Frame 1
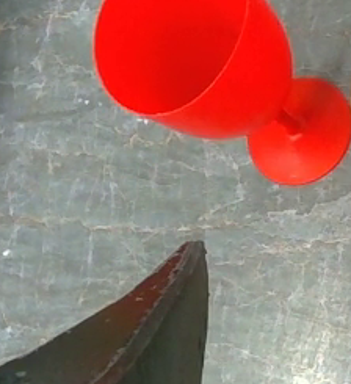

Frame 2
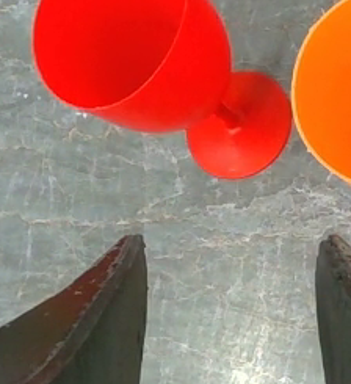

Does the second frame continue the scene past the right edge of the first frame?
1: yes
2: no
1: yes
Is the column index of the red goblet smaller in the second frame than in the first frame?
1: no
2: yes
2: yes
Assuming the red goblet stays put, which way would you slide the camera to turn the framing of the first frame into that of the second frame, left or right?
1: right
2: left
1: right
